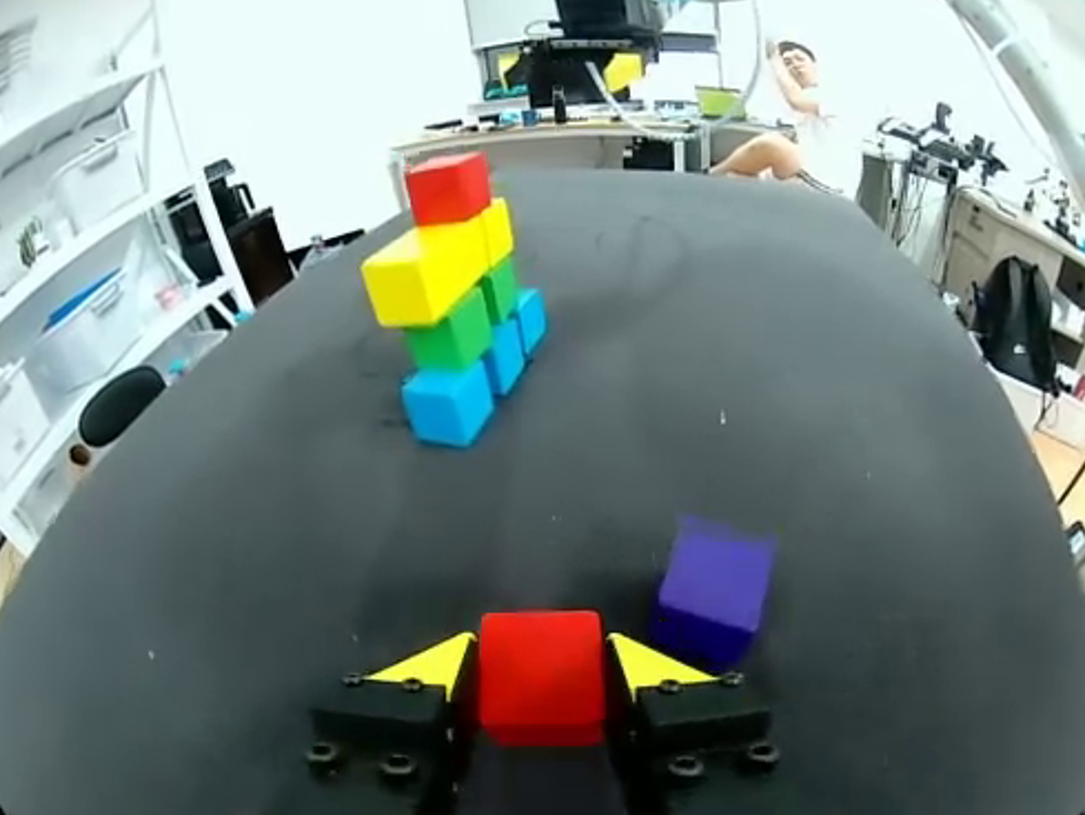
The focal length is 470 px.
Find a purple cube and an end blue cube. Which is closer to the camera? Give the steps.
Purple cube: at (717, 580), depth ≈ 12.4 cm
End blue cube: at (504, 363), depth ≈ 24.1 cm
Compare the depths: 12.4 < 24.1
Closer to the camera: purple cube
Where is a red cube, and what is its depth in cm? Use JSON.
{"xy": [451, 187], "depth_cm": 18.4}
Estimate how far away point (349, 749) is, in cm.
6.4
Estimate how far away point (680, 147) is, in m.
1.894
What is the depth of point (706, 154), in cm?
203.6
